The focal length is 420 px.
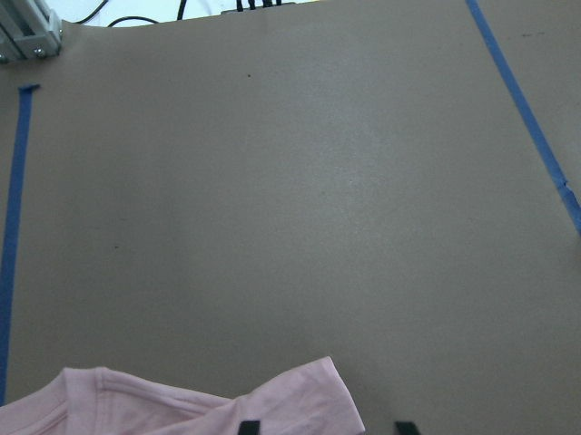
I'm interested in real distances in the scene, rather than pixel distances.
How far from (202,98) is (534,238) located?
0.901ft

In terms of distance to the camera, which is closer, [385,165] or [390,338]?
[390,338]

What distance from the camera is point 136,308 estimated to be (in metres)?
0.276

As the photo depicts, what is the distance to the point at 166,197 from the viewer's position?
1.018ft

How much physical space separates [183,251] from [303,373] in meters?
0.115

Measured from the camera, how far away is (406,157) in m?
0.323

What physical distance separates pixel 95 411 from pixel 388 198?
23.6 cm

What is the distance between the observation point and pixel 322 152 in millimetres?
325

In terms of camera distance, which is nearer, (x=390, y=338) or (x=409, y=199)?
(x=390, y=338)

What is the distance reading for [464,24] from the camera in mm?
381

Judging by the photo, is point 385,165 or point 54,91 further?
point 54,91

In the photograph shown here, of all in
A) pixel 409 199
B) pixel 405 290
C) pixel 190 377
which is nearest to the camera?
pixel 190 377

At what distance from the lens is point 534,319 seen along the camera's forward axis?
27.0cm

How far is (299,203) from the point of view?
307 millimetres

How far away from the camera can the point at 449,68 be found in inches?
14.15

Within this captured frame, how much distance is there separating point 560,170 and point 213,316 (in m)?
0.276

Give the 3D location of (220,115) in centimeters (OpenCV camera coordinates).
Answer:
(-5.8, -8.2, 34.2)

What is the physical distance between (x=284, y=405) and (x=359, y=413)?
4.5cm

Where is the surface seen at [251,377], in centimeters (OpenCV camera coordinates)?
(-2.4, 9.9, 25.8)

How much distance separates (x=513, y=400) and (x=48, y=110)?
39.9 cm

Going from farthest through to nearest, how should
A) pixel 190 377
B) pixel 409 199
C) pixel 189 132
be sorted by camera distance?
1. pixel 189 132
2. pixel 409 199
3. pixel 190 377

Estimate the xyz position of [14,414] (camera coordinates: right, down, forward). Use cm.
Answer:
(-16.6, 11.9, 25.0)

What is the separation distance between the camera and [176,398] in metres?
0.252
